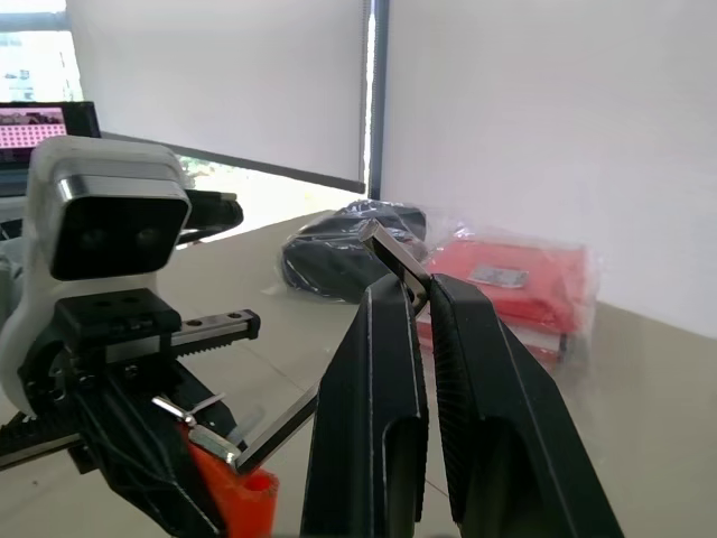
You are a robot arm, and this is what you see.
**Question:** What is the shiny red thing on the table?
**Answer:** It is a red item wrapped in clear plastic.

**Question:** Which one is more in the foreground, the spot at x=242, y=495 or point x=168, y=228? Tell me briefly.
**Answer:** It looks like the spot at x=242, y=495 is nearer.

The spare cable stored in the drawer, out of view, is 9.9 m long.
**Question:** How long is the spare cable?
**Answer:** 9.9 m long

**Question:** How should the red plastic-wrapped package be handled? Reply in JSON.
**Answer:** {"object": "red plastic-wrapped package", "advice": "Grip it gently around the body and avoid tearing or snagging the loose plastic."}

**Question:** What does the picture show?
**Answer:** A black gripper holds a metal piece over a table, with another robot gripper holding an orange object on the left and plastic-wrapped red and black items behind.

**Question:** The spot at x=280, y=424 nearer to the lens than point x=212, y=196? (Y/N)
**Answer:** Y

